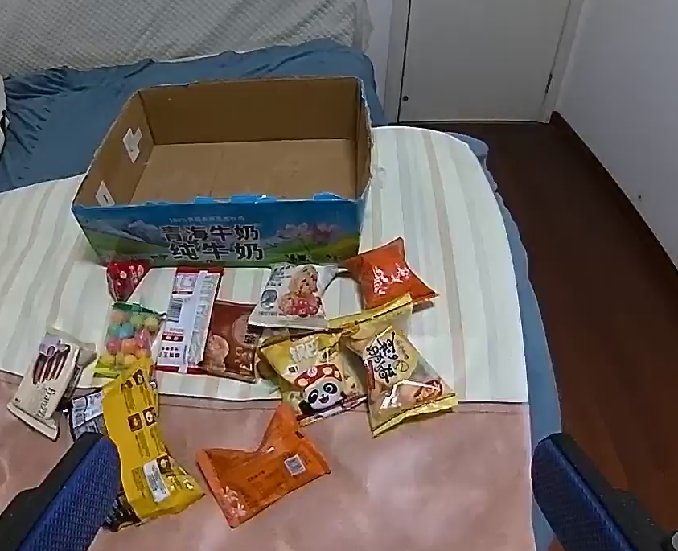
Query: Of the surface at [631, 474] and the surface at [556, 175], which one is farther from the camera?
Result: The surface at [556, 175]
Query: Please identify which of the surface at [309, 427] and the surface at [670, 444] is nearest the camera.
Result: The surface at [309, 427]
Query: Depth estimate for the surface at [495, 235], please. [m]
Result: Roughly 0.65 metres
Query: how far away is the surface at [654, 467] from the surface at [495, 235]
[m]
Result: Roughly 1.17 metres
